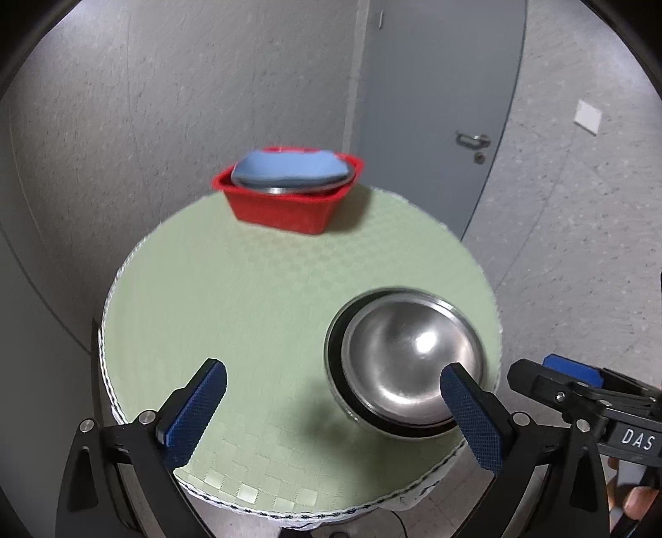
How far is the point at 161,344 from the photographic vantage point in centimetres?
27.7

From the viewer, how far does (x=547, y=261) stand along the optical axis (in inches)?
28.06

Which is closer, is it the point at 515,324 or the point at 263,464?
the point at 263,464

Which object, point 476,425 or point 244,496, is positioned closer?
point 476,425

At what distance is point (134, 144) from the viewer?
0.79m

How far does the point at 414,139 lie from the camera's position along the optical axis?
45.18 inches

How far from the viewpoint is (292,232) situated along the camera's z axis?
42.1cm

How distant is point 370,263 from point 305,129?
111.8 centimetres

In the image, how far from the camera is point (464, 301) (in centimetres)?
33.8

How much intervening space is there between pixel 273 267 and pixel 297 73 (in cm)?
110.9

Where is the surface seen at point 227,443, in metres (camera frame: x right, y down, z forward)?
(-0.098, 0.153, 0.210)

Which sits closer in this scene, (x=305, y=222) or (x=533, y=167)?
(x=305, y=222)

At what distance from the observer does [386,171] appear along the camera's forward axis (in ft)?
4.75

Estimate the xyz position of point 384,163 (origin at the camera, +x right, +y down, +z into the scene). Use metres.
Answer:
(0.325, -0.715, 1.427)

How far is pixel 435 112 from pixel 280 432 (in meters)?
1.29

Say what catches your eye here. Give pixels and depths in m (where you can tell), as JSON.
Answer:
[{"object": "blue-grey door", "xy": [435, 83], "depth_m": 0.855}, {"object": "red plastic tub", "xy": [286, 207]}, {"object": "pale green checked cloth", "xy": [257, 315], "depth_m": 0.313}, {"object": "shiny silver steel bowl", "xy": [410, 364], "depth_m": 0.277}, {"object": "light blue plate", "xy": [286, 172]}]

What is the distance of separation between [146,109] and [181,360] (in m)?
1.11

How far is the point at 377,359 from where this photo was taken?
0.28 metres
